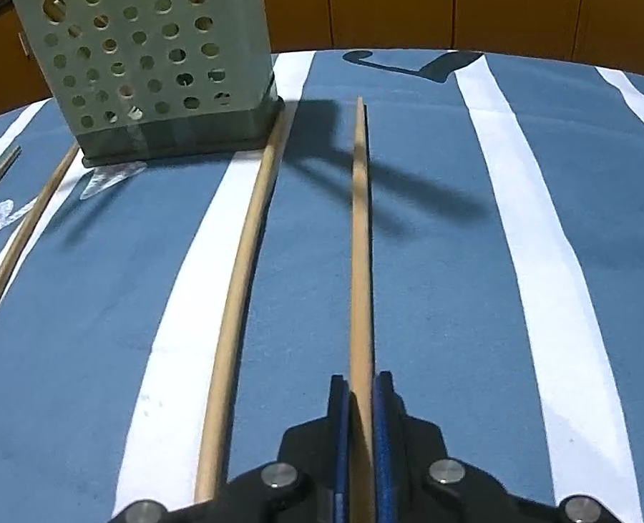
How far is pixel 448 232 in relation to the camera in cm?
17.3

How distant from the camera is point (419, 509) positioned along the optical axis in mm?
64

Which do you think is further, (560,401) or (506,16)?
(506,16)

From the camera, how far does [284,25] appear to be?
1234 mm

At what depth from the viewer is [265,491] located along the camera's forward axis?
0.223 feet

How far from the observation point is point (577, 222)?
170 mm

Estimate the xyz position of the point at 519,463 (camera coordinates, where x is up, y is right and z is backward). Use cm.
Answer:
(-5.8, 5.6, -10.7)

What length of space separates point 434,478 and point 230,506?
36mm

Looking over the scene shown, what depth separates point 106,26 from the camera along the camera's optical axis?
179 mm

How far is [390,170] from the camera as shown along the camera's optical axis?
20.5 cm

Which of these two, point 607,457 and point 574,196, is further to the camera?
point 574,196

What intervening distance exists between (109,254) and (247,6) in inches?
5.26

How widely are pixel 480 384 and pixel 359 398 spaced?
38 mm

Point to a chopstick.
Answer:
(360, 243)

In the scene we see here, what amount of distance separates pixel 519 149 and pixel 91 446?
236mm

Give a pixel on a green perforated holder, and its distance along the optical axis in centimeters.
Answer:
(142, 28), 18.1 centimeters

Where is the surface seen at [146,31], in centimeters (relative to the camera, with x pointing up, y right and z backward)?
(11.3, -8.8, -18.2)

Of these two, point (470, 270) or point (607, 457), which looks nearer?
point (607, 457)

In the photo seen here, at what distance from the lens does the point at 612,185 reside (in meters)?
0.186
